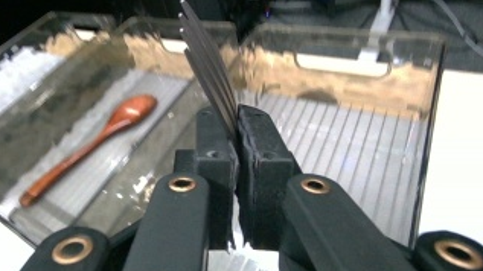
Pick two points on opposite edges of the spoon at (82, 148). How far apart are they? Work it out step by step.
Actual span ~ 17.2 cm
Edges: (22, 195), (151, 96)
Apparent span = sqrt((151 - 22)**2 + (195 - 96)**2) = 163 px
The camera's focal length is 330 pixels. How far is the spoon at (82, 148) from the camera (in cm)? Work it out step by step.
Distance = focal length * actual span / apparent span = 330 * 17.2 / 163 = 34.8 cm
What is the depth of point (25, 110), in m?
0.35
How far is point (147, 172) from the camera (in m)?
0.26
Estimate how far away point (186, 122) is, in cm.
29.1
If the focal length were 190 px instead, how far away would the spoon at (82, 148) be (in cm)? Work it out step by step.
Distance = focal length * actual span / apparent span = 190 * 17.2 / 163 = 20.0 cm
